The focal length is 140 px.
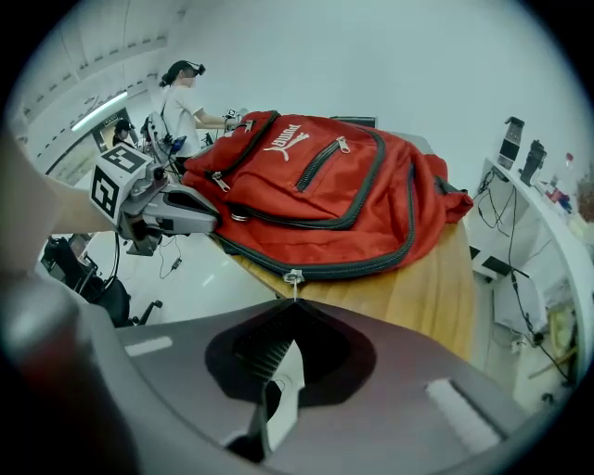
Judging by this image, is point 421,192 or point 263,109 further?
point 263,109

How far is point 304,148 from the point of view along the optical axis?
0.554 ft

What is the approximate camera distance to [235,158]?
0.206 m

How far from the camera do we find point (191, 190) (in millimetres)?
193

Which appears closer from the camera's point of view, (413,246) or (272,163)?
(413,246)

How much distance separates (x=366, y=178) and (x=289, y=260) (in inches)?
5.59

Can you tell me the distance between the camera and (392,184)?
17.5 centimetres

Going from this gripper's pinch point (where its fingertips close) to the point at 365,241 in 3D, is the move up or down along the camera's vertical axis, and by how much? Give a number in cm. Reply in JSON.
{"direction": "up", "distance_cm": 4.6}

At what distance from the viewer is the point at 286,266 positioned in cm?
13.1

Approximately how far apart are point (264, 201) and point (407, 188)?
20.2 cm

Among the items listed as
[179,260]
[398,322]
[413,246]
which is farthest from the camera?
[179,260]

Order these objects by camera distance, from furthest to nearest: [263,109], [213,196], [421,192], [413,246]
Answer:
1. [263,109]
2. [213,196]
3. [421,192]
4. [413,246]

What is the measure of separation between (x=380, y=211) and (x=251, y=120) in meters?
0.306

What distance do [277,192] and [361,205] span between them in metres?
0.100

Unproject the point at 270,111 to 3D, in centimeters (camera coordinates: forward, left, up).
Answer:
(23.3, 5.7, 25.3)

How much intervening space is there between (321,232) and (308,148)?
11.5 centimetres

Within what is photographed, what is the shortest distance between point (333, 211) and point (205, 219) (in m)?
0.166

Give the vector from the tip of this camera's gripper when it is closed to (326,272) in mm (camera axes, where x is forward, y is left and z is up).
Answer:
(12, -32, 20)

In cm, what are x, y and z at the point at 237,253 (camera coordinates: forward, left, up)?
(16.8, 7.7, -2.5)

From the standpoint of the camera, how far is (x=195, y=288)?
1.289m

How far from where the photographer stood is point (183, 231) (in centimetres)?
15.8

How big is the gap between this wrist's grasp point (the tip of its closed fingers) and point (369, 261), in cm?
7.6

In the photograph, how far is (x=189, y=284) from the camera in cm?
133.5

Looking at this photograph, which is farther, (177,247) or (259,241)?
(177,247)

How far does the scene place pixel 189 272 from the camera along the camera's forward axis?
1439 mm

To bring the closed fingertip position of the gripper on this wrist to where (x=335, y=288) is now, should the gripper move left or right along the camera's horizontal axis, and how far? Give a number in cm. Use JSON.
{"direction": "right", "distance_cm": 4.3}

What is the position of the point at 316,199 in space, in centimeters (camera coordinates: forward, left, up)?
(15.4, -2.0, 3.9)
